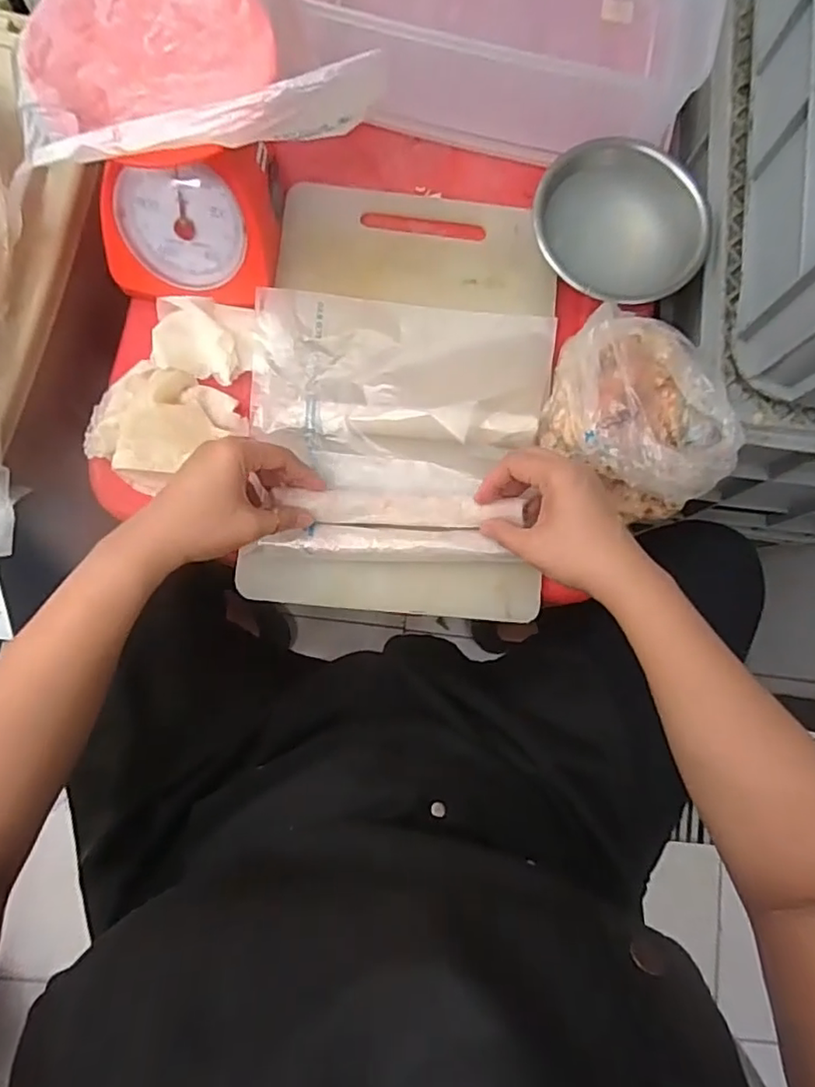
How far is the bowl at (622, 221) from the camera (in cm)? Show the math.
Edge pixels: (533, 221), (710, 221)
Physical size ≈ 15.8 cm
Size in pixels = 710 − 533 = 177 px
Focal length ≈ 610 px
Distance = focal length × physical size ÷ size in pixels = 610 × 15.8 ÷ 177 = 54.5 cm
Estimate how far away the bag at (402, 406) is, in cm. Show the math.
Edge pixels: (250, 418), (539, 418)
Physical size ≈ 24.5 cm
Size in pixels = 539 − 250 = 289 px
Distance = focal length × physical size ÷ size in pixels = 610 × 24.5 ÷ 289 = 51.7 cm
